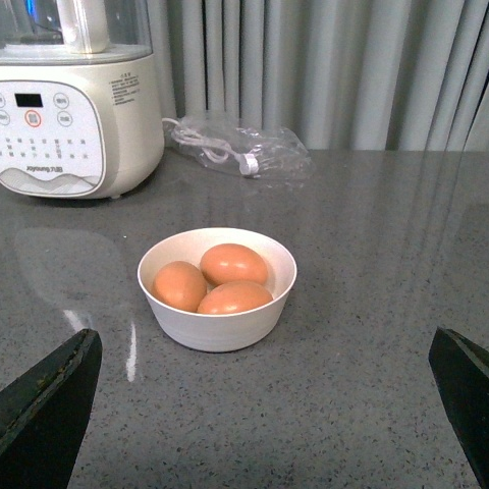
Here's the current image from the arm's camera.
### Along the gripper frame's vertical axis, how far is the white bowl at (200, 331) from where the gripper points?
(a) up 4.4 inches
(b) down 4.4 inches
b

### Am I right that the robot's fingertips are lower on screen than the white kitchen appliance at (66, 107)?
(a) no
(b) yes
b

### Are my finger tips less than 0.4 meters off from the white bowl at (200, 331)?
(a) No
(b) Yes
b

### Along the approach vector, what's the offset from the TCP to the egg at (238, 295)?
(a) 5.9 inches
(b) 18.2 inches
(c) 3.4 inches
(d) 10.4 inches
a

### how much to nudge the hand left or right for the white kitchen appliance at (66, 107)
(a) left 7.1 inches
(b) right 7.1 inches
a

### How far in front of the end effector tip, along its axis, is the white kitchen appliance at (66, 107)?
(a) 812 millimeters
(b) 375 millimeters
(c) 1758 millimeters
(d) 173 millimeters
b

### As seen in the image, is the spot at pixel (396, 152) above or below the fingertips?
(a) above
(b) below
a

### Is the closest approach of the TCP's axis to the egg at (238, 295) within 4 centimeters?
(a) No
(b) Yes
a

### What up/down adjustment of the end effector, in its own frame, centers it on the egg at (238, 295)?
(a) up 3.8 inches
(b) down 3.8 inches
b

